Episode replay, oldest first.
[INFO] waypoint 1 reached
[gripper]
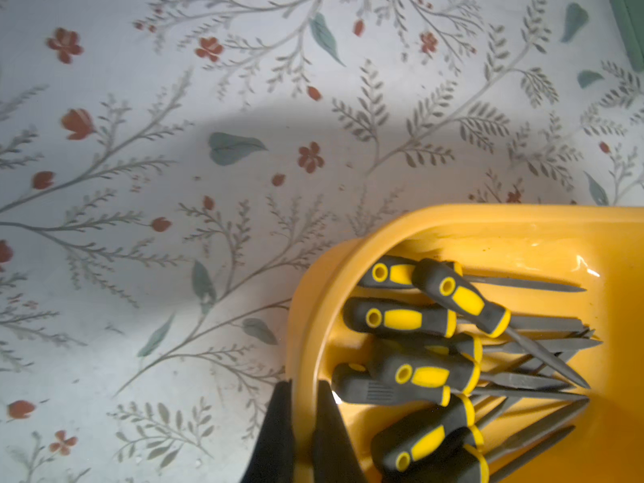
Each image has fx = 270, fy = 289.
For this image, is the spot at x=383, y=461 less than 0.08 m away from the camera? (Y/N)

N.

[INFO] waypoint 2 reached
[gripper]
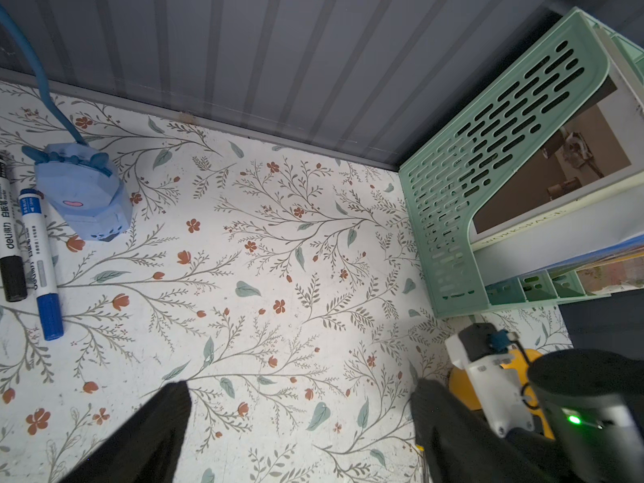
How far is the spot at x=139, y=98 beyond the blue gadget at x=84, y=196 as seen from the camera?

0.149 m.

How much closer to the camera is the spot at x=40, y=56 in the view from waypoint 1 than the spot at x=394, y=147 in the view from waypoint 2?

0.376 m.

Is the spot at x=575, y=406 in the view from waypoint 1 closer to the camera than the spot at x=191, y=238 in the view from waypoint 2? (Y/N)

Y.

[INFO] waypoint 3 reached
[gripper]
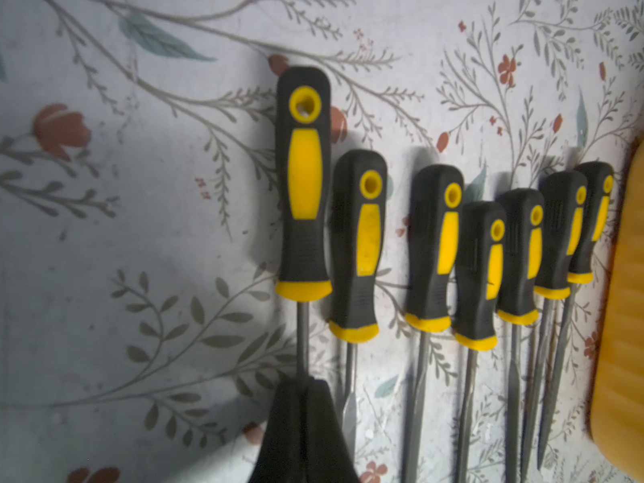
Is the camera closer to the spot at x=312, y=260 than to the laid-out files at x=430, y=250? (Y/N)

Y.

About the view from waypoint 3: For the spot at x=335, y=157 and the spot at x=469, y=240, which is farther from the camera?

The spot at x=469, y=240.

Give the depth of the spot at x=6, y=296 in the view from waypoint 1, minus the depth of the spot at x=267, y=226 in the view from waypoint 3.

0.035 m.

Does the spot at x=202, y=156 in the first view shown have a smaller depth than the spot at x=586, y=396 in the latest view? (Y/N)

Y.

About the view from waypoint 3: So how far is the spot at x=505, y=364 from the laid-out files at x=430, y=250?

0.096 m.

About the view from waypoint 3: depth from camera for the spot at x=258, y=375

0.089 m.

